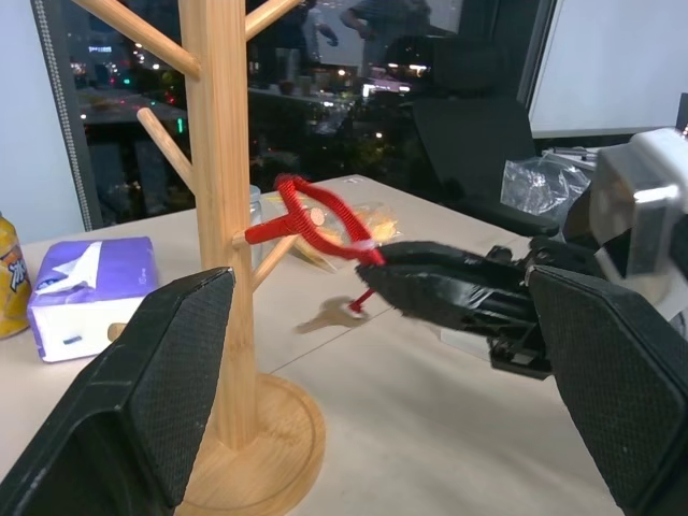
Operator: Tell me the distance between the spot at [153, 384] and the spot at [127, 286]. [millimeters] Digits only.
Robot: 361
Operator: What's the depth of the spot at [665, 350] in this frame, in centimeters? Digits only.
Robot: 6.3
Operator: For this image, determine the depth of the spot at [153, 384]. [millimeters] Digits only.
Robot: 63
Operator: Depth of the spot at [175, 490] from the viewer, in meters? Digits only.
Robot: 0.066
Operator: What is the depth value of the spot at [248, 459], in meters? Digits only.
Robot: 0.290
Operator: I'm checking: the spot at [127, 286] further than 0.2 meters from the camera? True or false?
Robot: True
